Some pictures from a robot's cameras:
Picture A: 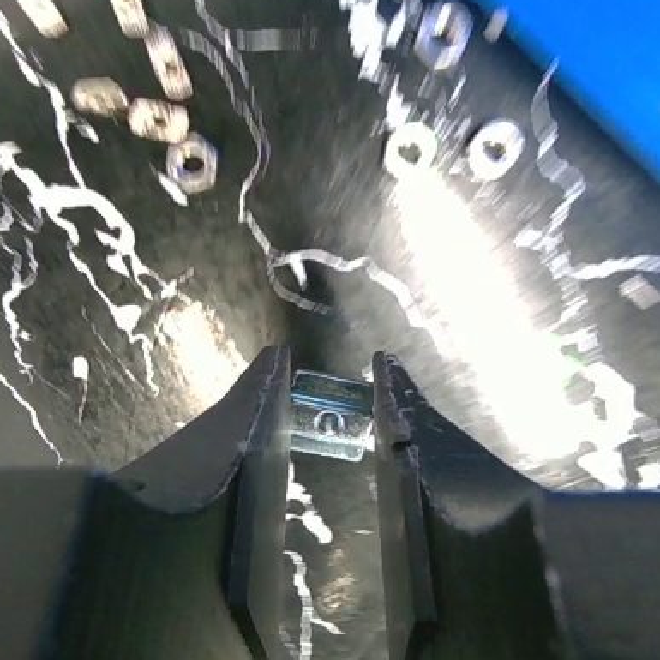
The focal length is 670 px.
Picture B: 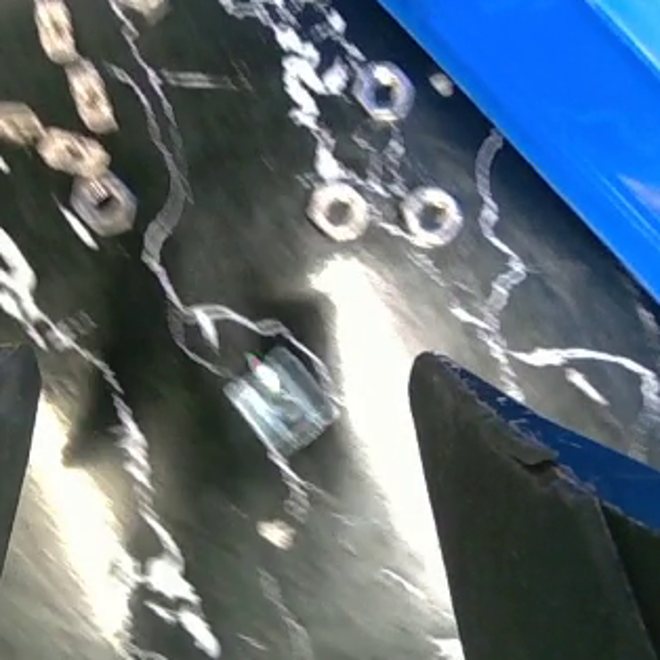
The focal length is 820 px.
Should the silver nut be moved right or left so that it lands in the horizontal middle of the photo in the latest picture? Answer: right
